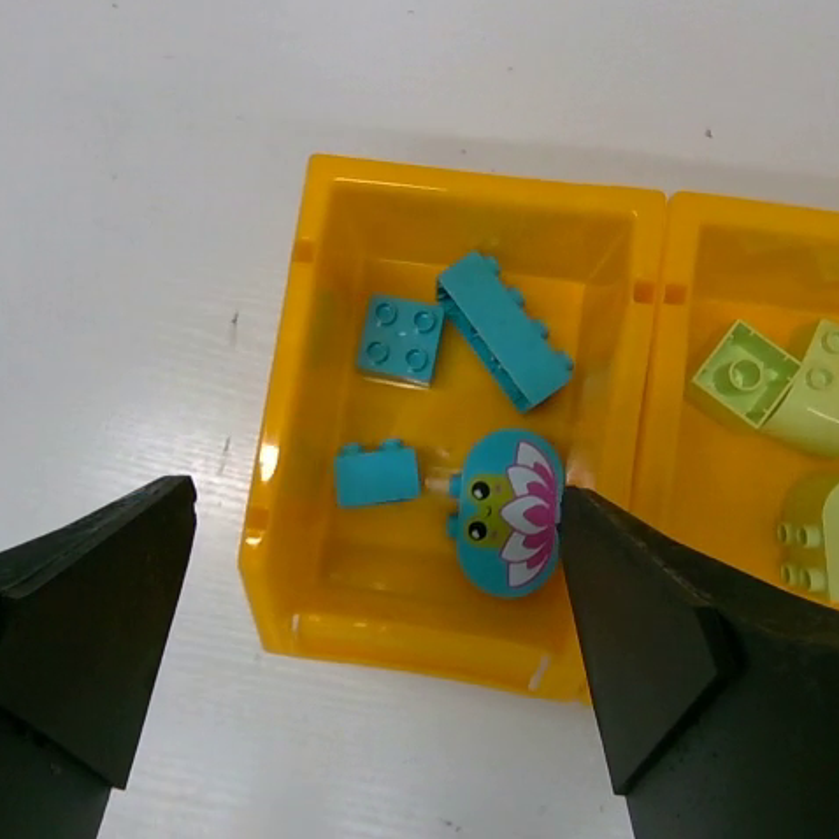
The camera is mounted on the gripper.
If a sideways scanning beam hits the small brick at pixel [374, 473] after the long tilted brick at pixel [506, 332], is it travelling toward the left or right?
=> left
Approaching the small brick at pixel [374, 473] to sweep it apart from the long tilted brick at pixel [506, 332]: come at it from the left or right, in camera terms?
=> right
